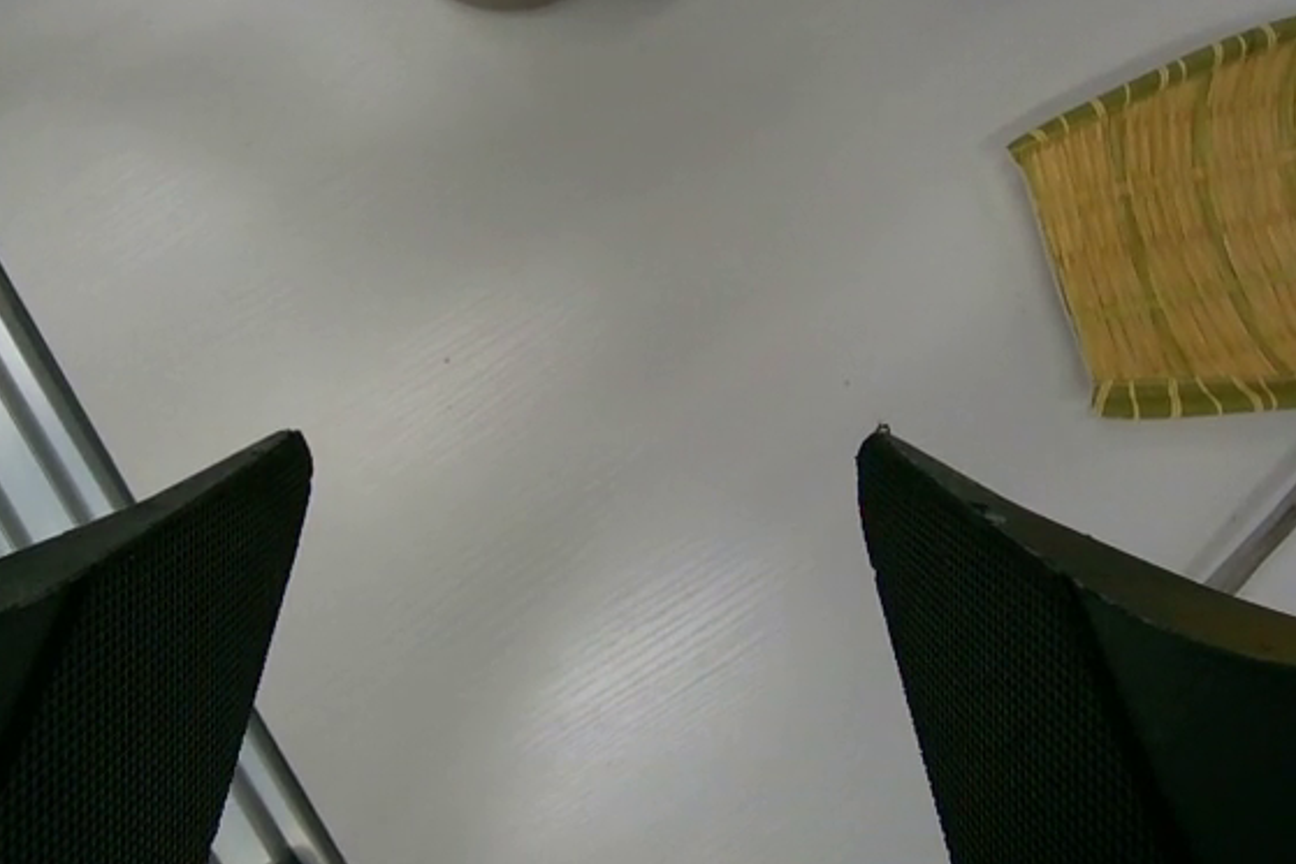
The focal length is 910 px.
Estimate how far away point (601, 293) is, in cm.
42.2
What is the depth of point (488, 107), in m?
0.431
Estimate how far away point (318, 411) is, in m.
0.419
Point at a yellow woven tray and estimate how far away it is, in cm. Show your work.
Position in the image: (1185, 188)
Edges: (1175, 64), (1198, 413)
Size in the image = sqrt((1198 - 1175)^2 + (413 - 64)^2) = 350 px
Actual size ≈ 15.2 cm
Distance = focal length * actual size / size in the image = 910 * 15.2 / 350 = 39.5 cm
